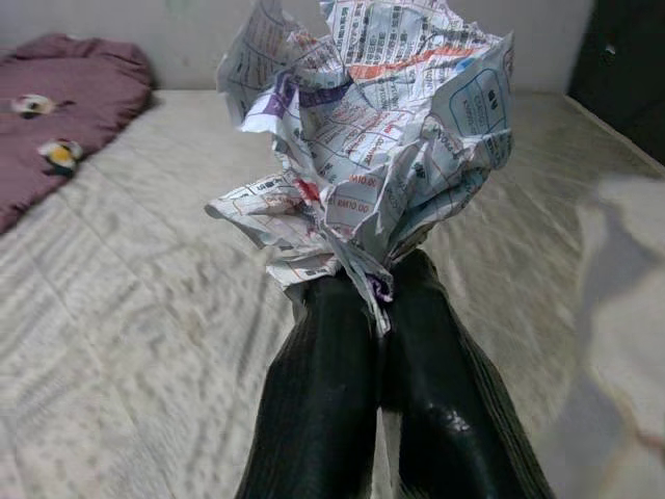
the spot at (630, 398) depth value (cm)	31
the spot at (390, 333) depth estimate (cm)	7
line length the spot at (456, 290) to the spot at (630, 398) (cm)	28
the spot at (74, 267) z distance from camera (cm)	62
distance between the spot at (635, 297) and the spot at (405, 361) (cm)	42
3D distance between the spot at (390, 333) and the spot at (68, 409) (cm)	49
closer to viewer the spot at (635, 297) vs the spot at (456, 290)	spot at (635, 297)
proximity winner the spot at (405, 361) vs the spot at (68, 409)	spot at (405, 361)
